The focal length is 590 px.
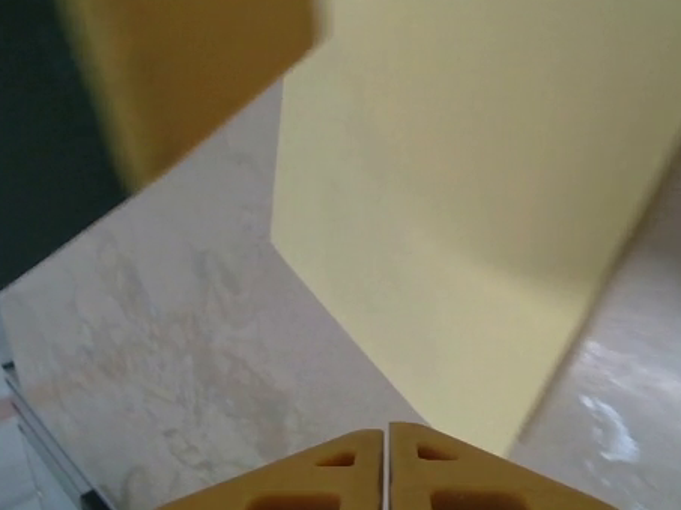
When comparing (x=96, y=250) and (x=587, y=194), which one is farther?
(x=96, y=250)

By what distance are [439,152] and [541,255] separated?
0.032 m

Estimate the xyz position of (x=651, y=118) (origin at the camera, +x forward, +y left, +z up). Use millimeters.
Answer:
(94, -52, 23)

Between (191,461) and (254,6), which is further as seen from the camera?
(191,461)

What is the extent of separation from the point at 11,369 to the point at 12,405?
5.6 cm

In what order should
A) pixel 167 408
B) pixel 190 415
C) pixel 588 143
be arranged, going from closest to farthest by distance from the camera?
pixel 588 143 → pixel 190 415 → pixel 167 408

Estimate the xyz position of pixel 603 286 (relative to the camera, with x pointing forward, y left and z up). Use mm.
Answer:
(110, -50, -6)

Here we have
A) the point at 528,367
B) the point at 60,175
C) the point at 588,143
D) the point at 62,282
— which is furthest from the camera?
the point at 62,282

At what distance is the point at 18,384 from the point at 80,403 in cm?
20.6

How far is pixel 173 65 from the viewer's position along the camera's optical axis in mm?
65

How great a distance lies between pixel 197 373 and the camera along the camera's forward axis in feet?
0.879

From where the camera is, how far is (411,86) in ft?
0.428

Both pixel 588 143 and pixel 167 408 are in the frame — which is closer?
pixel 588 143

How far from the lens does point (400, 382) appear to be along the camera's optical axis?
164 mm

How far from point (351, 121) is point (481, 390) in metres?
0.074

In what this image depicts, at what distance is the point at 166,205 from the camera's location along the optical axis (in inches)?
9.52

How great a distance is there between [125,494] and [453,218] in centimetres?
38.5

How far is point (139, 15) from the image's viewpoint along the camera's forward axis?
62 millimetres

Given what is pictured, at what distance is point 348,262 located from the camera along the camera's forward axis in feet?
0.543

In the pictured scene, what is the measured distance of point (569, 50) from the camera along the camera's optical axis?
0.101 metres

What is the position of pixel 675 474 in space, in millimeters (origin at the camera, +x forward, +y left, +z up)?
(110, -65, -42)

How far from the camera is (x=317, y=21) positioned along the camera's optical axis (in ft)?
0.276
